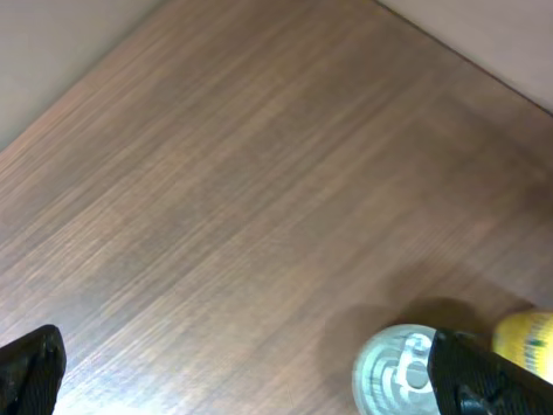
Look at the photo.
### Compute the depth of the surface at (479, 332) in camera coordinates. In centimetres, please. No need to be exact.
27 centimetres

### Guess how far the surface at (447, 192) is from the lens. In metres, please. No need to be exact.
0.30 metres

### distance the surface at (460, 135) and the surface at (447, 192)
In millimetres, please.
49 millimetres

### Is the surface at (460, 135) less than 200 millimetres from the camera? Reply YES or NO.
NO

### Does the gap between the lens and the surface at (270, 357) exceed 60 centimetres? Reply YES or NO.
NO

